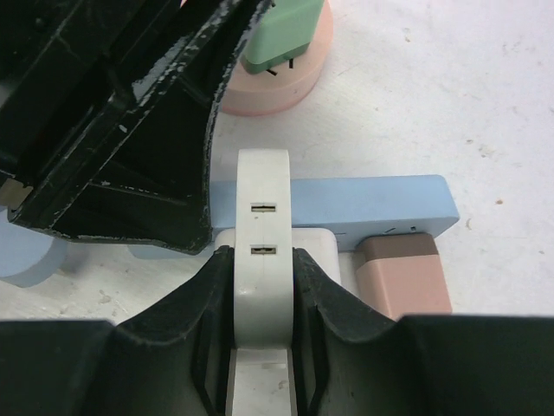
Query: From where this photo was taken, how far away is the surface at (178, 304)?
Result: 8.6 cm
Query: Identify whichever of the surface at (34, 262) and the surface at (374, 97) lies farther from the camera.
Result: the surface at (374, 97)
Query: How much extra depth does the surface at (108, 307) have over the surface at (109, 198)?
Result: 7.6 cm
Query: For this image, determine the depth of the surface at (308, 347).
Result: 8.1 cm
Query: Estimate how far from the lens the surface at (156, 216) is.
Result: 14.6 cm
Query: Any idea how far the surface at (374, 97) is from the surface at (178, 304)?
Result: 21.8 cm
Query: Estimate how far the surface at (108, 307) lies from the surface at (156, 216) in the physical scene.
Result: 9.0 cm
